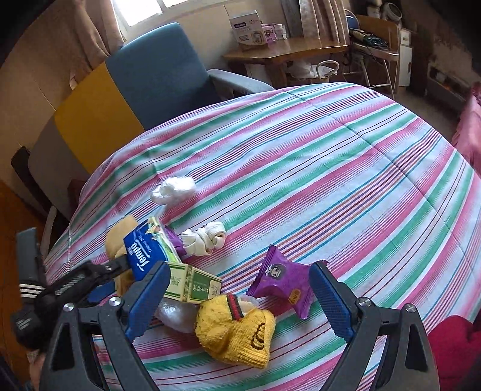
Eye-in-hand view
Which is at a greater distance from the camera, the crumpled white wad located at (174, 188) or the blue Tempo pack located at (147, 253)?
crumpled white wad
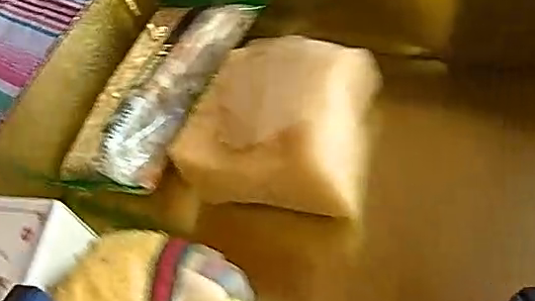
Which is at a greater distance from the camera, the pale wrapped cake located at (283, 128) or the wrapped bar located at (164, 93)?
wrapped bar
